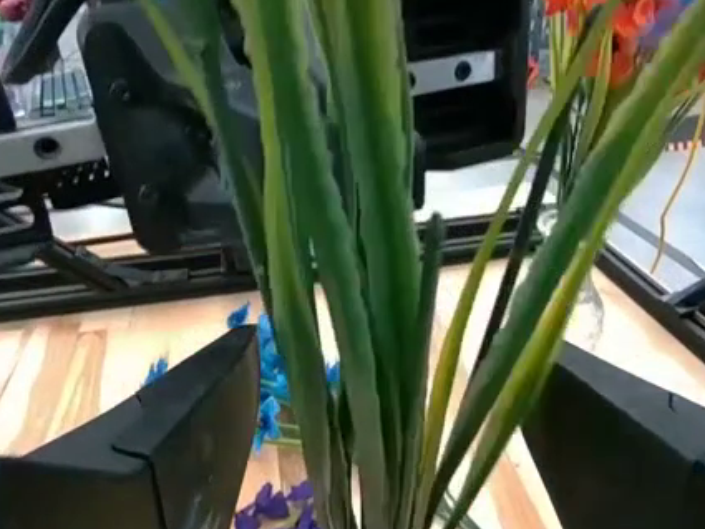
Input: Farther one, point (x=213, y=320) or point (x=103, y=491)?
Output: Point (x=213, y=320).
Input: Does point (x=209, y=158) appear closer to the camera than point (x=85, y=272) in this picture? (yes/no)
Output: Yes.
Input: Give me the range from the camera to point (x=228, y=292). Give it in cm. Spell it out.
Output: Fifty-nine centimetres.
Input: Between point (x=675, y=305) and point (x=468, y=224), which is nearer the lens?
Output: Point (x=675, y=305).
Input: I'm wondering how far point (x=85, y=272) is from point (x=213, y=320). Give it in cm. Spell it out.
Output: Fourteen centimetres.
